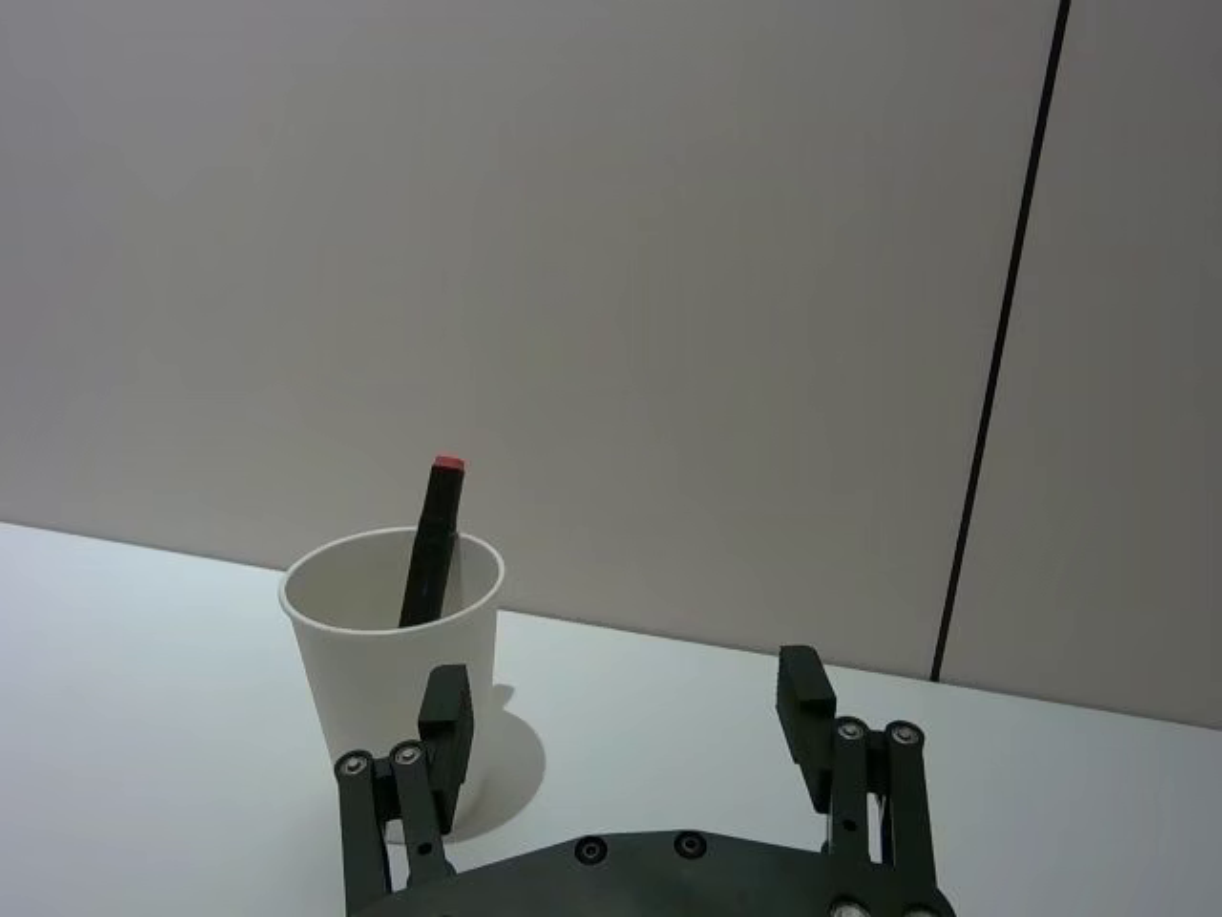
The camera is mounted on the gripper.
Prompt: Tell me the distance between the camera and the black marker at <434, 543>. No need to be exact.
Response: approx. 33cm

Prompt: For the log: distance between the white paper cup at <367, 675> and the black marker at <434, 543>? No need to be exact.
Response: approx. 7cm

